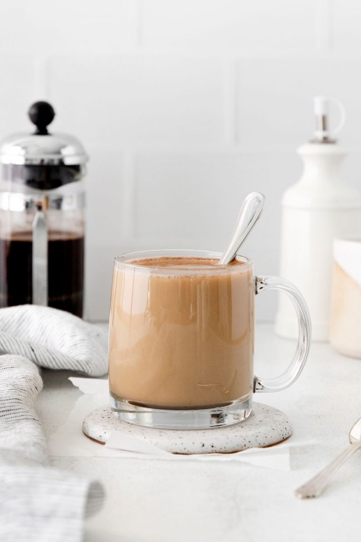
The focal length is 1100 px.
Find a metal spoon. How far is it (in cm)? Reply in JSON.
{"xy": [332, 467], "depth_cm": 57.0}
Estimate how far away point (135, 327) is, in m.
0.63
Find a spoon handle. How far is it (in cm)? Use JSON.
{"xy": [244, 224], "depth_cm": 63.4}
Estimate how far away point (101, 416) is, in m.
0.65
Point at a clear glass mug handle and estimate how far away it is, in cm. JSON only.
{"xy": [302, 334], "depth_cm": 66.0}
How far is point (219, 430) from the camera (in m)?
0.62
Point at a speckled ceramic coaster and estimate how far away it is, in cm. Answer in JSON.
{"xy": [199, 439], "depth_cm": 61.1}
